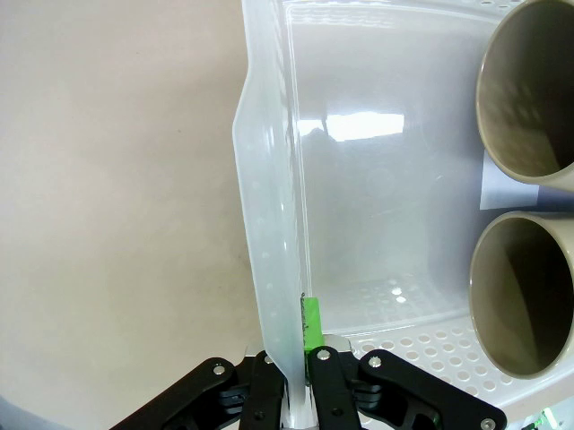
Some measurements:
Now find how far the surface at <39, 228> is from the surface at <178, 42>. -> 16.3 centimeters
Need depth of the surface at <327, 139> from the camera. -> 16.5 centimeters
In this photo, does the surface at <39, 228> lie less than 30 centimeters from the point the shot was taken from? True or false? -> true
